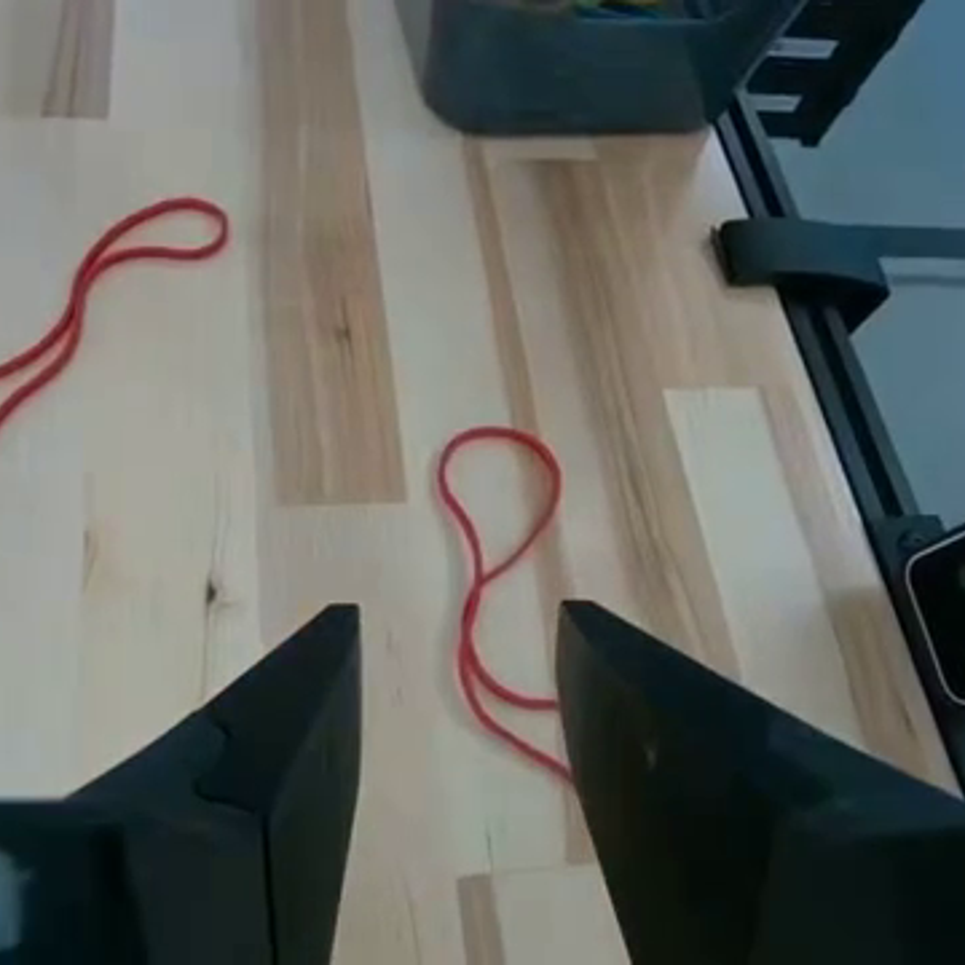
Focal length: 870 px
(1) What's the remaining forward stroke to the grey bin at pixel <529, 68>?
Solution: about 23.7cm
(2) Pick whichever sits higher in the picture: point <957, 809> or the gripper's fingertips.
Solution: the gripper's fingertips
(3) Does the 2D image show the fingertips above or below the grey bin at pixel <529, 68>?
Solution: below
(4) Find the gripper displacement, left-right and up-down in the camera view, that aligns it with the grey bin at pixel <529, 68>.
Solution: 3.8cm to the right / 9.1cm up
